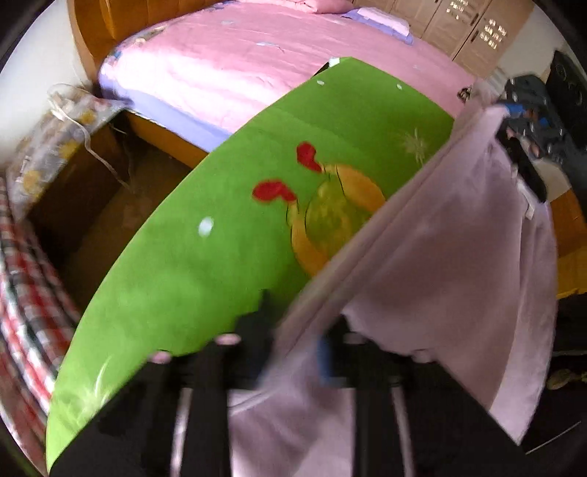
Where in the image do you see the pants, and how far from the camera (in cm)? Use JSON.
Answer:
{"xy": [451, 257], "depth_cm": 17.6}

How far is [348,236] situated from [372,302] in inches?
2.10

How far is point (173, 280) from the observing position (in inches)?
5.37

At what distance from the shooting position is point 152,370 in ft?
0.202

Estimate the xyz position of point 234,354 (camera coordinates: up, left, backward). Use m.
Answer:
(-0.043, 0.022, -0.078)

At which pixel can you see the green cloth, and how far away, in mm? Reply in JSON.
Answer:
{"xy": [219, 228], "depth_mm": 156}

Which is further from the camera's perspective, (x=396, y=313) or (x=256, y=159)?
(x=256, y=159)

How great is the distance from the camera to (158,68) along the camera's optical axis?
16.23 inches

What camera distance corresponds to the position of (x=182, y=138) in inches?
23.07

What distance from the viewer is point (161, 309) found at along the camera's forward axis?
0.419 feet

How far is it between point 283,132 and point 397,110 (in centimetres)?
18.9

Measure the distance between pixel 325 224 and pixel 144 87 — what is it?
0.698 meters

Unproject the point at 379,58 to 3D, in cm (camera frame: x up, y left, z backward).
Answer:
(64.5, -30.7, -56.4)

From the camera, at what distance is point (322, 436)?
0.111 m

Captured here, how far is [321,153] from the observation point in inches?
7.82

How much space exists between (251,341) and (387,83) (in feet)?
1.381

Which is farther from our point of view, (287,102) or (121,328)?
(287,102)

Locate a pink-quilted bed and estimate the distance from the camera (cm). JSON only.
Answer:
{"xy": [256, 62], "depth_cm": 42.2}

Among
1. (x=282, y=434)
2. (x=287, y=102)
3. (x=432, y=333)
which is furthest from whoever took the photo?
(x=287, y=102)

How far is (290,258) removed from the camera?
15.7 cm
